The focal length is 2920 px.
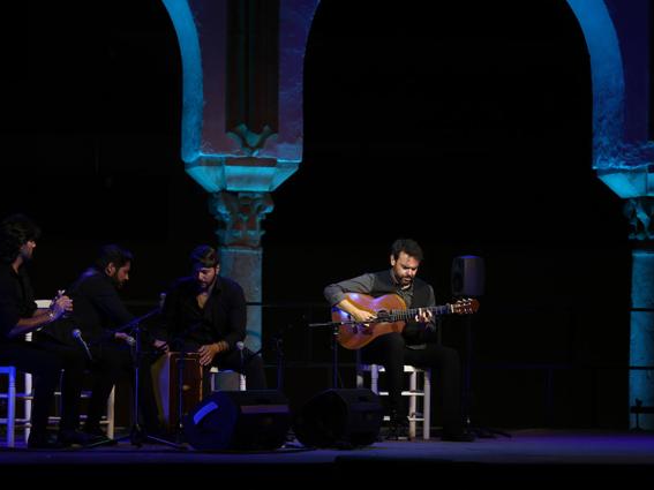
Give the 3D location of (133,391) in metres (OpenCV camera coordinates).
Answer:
(-1.06, 0.80, 15.90)

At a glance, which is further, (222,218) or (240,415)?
(222,218)

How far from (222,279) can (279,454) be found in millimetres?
2659

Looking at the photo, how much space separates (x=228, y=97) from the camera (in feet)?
58.6

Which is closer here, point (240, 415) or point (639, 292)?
point (240, 415)

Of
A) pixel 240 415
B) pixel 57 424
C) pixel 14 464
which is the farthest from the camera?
pixel 57 424

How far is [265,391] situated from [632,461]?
3.08 metres

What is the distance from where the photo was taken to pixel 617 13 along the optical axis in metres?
18.7

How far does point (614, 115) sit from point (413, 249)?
8.60 feet

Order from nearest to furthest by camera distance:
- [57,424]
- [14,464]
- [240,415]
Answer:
[14,464] < [240,415] < [57,424]

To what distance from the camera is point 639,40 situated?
18.7m

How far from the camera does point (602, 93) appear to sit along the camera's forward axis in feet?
62.5

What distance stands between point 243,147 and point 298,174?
10440mm

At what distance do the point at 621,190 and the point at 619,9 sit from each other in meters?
1.21

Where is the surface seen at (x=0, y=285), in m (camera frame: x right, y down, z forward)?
(-1.64, 0.20, 14.66)

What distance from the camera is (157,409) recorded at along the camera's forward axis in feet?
51.1

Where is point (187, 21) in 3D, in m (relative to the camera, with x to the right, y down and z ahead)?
(-0.86, -1.38, 18.06)

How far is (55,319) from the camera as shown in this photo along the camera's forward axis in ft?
48.7

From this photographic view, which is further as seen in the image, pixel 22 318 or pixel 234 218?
pixel 234 218

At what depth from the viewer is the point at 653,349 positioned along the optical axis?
18679 millimetres

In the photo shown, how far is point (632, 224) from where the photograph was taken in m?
19.1

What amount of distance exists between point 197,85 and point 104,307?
2.70 metres

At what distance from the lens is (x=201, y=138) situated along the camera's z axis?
58.3 feet
